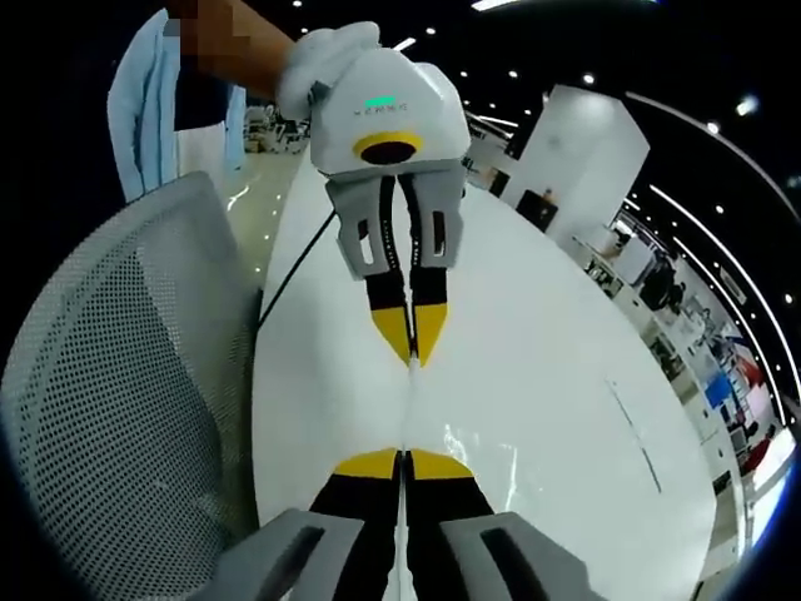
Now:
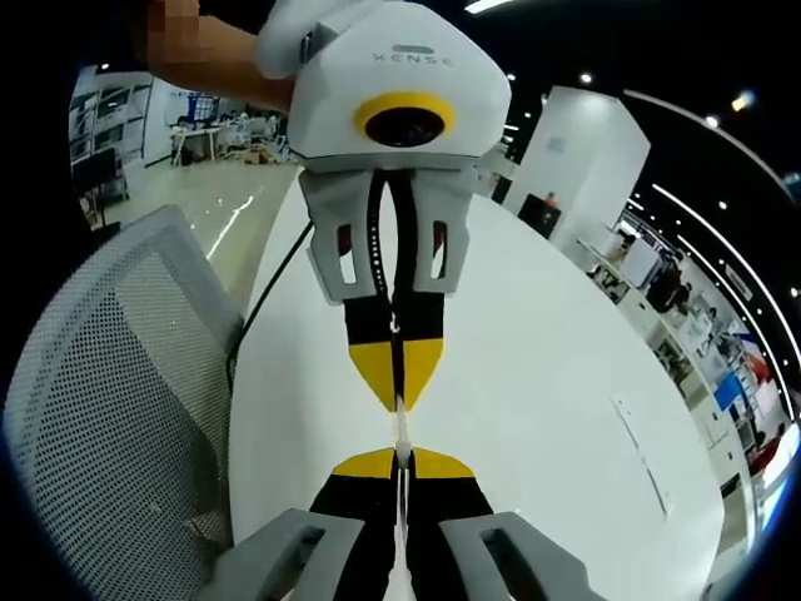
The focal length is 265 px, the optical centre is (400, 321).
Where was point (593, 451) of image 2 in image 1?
[592, 428]
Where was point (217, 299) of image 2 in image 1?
[238, 272]
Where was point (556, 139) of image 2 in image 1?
[555, 137]
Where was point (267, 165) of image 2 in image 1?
[266, 154]
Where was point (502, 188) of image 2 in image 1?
[500, 182]
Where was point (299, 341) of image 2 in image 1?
[319, 313]
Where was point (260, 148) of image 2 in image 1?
[259, 137]
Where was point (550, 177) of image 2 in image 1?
[547, 173]
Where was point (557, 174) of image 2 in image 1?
[555, 171]
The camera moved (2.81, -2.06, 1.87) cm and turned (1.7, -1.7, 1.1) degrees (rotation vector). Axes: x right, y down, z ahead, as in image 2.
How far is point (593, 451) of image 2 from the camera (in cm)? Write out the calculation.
In image 1: (592, 428)
Lens distortion: too large to triangulate
Depth ≈ 27.0 cm
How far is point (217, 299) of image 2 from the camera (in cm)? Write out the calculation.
In image 1: (238, 272)
Lens distortion: too large to triangulate
Depth ≈ 24.8 cm
